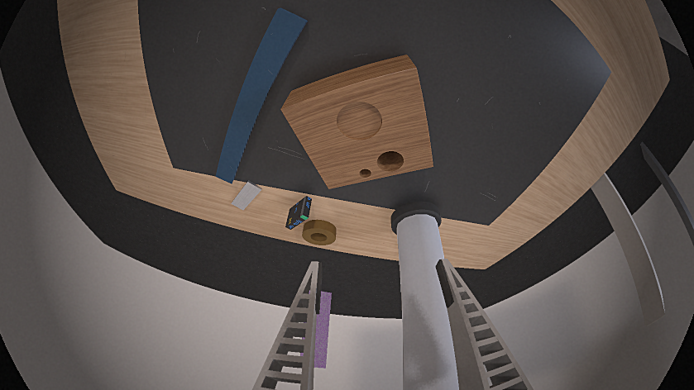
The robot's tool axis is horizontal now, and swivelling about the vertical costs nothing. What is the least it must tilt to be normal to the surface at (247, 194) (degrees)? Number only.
90
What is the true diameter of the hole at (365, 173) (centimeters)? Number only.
1.4
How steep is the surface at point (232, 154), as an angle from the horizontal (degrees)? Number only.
0
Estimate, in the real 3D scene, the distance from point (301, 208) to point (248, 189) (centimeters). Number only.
9.6
